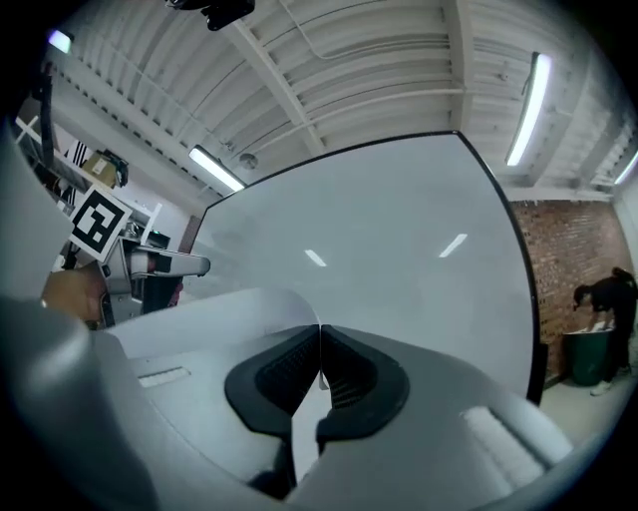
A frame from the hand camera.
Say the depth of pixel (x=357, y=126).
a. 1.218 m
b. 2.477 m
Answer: a
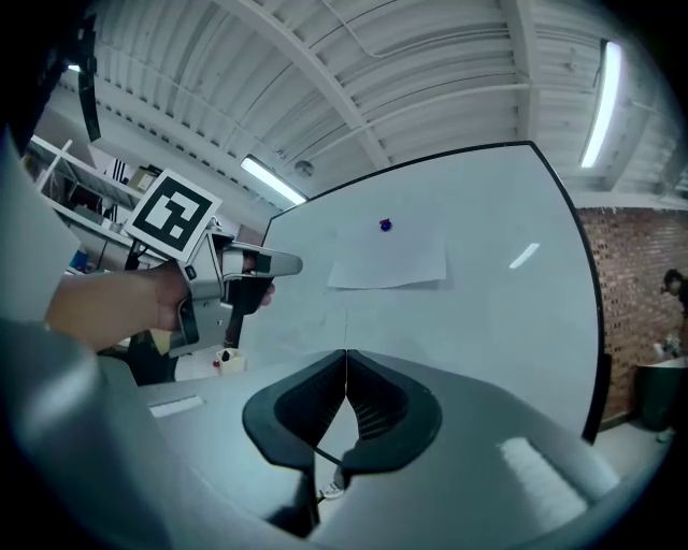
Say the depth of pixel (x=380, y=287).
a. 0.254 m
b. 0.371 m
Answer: b
